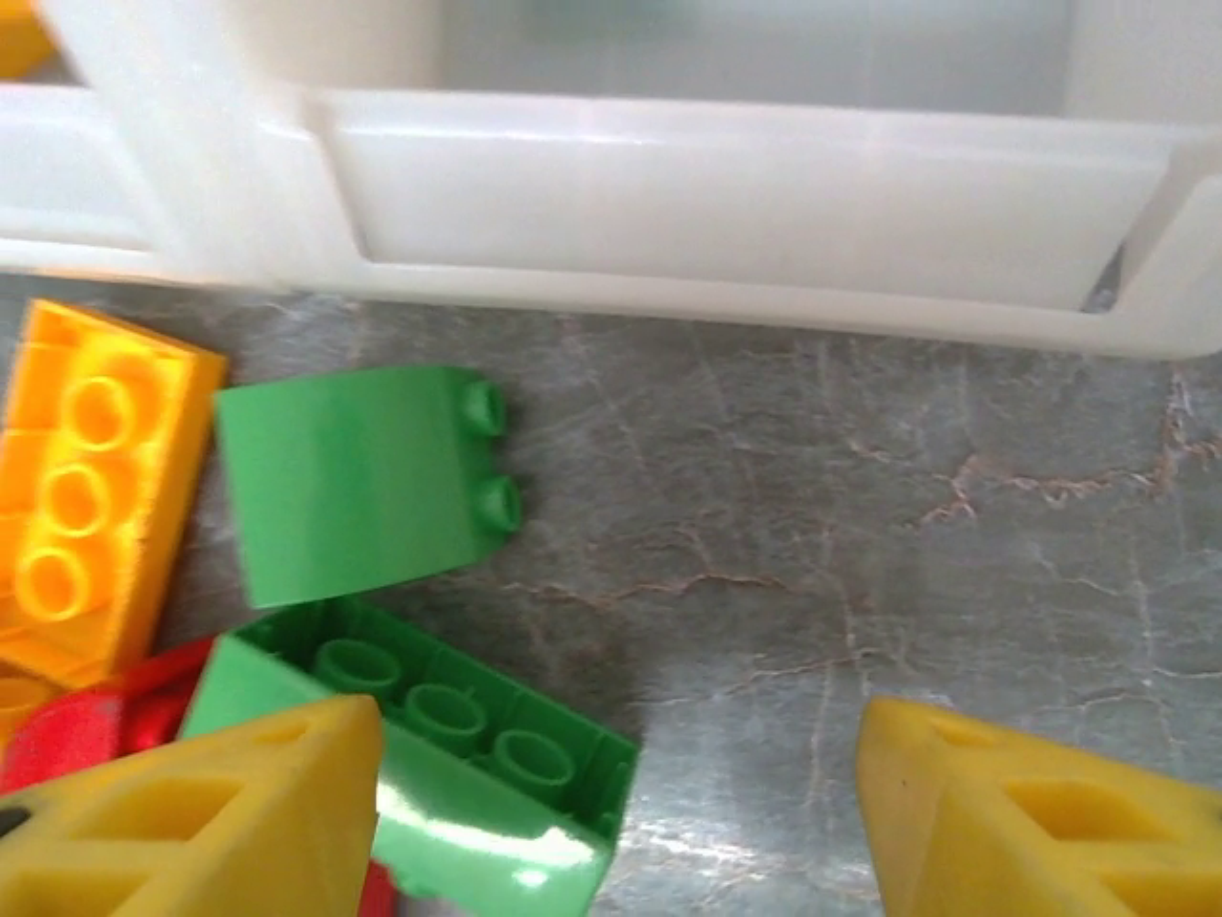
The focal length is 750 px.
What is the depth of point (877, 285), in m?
0.09
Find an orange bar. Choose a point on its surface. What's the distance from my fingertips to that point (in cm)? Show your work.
Where the fingertips would meet: at (621, 733), depth ≈ 9.3 cm
Orange bar: at (86, 497), depth ≈ 13.1 cm
Ahead = object depth - fingertip depth = 13.1 - 9.3 = 3.8 cm
Right of the fingertips ≈ -9.5 cm
Down from the fingertips ≈ -2.7 cm
Total distance = sqrt(ahead^2 + right^2 + down^2) = sqrt(3.8^2 + (-9.5)^2 + (-2.7)^2) = 10.6 cm
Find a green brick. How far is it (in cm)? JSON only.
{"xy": [442, 753], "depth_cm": 10.4}
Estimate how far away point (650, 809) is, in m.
0.13
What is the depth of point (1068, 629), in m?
0.12
